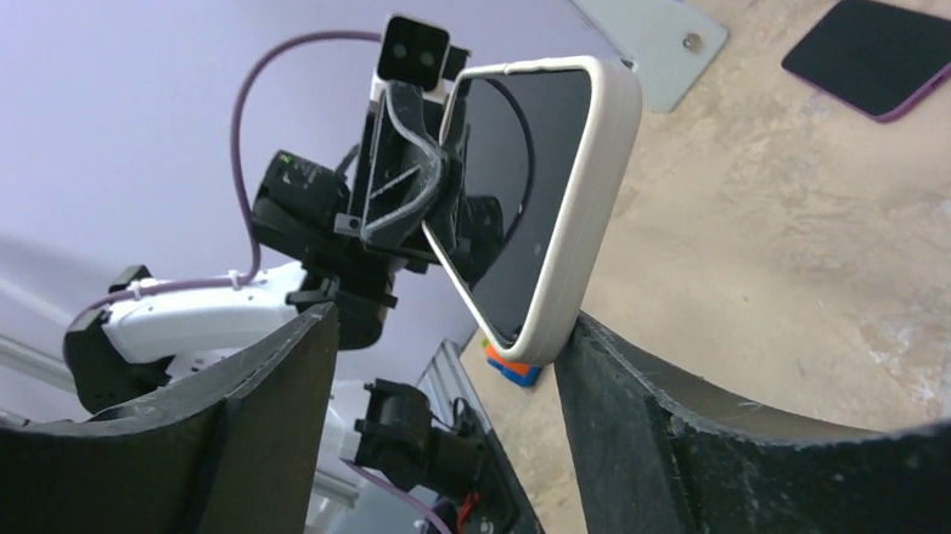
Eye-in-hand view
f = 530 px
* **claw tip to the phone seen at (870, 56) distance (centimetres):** 43
